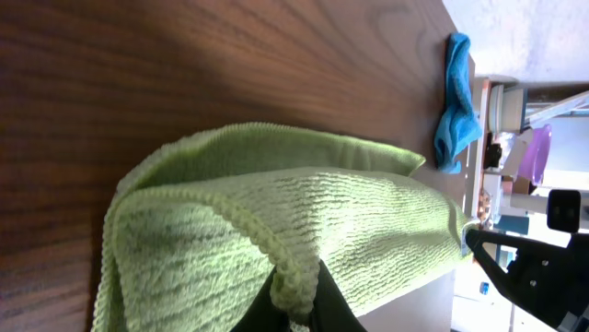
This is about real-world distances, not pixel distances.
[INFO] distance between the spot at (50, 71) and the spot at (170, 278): 3.0 inches
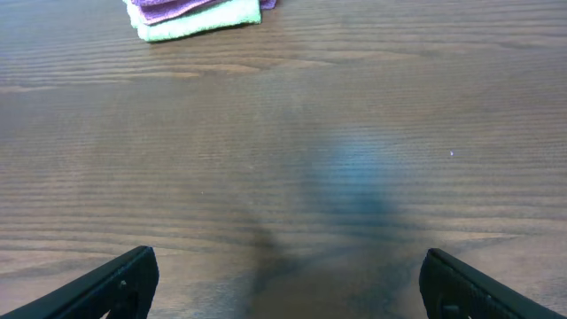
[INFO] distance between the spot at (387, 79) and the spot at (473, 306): 9.1 inches
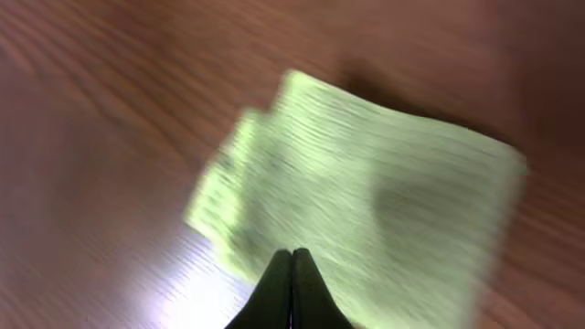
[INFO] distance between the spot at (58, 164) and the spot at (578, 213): 14.6 inches
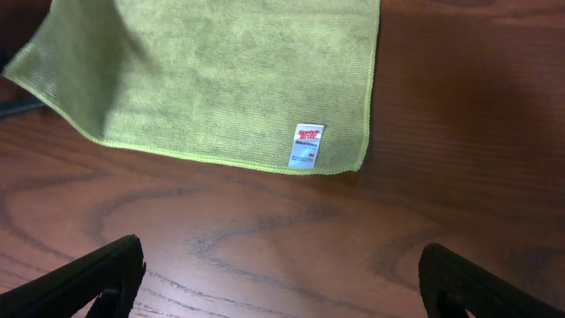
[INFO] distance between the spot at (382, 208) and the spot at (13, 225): 12.0 inches
